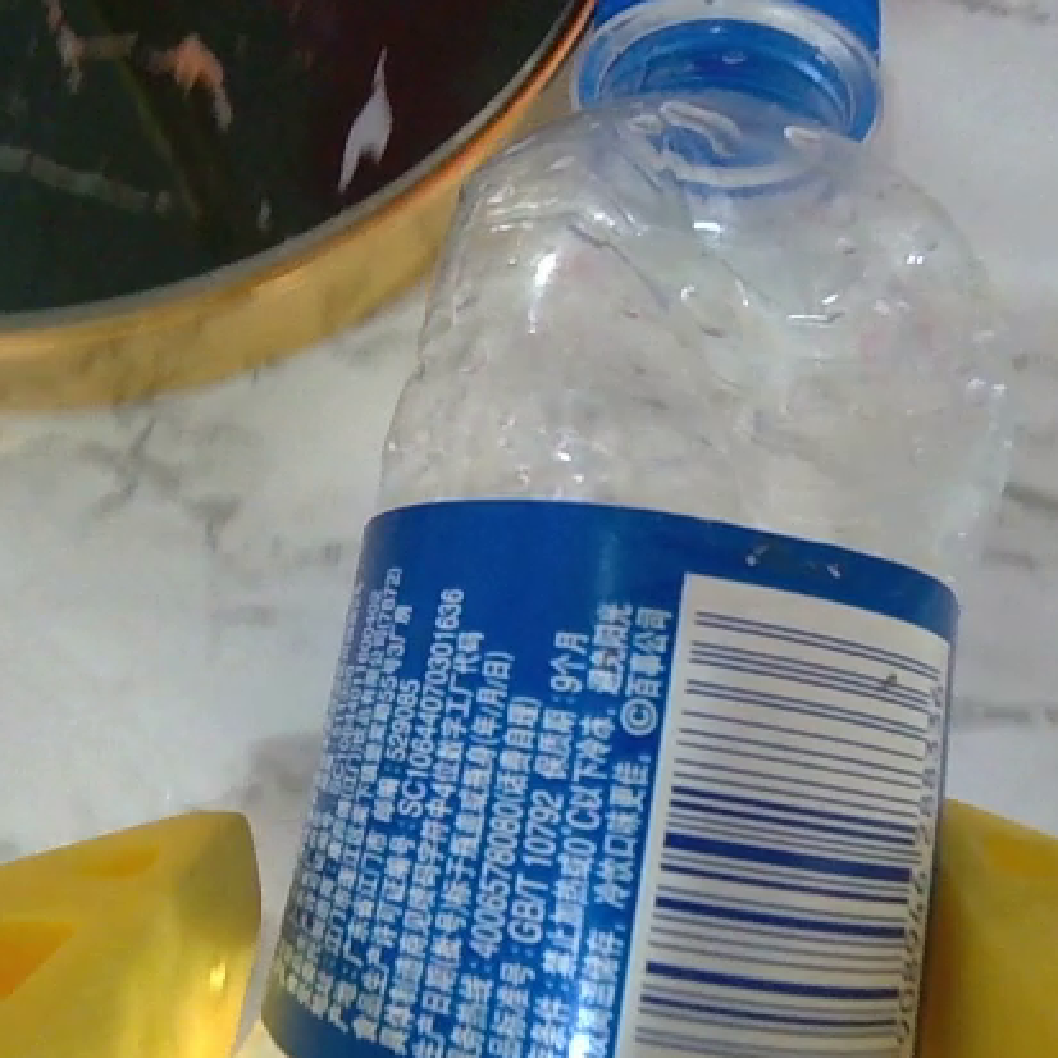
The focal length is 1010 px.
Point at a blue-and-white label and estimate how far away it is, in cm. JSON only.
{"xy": [608, 913], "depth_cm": 6.3}
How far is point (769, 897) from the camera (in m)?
0.065
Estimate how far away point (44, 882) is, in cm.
7.5
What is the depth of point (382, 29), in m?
0.108
